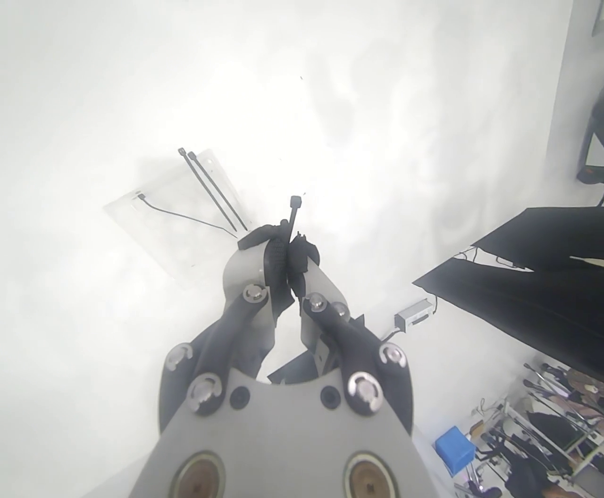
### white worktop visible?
yes

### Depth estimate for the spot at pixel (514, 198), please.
38.5 centimetres.

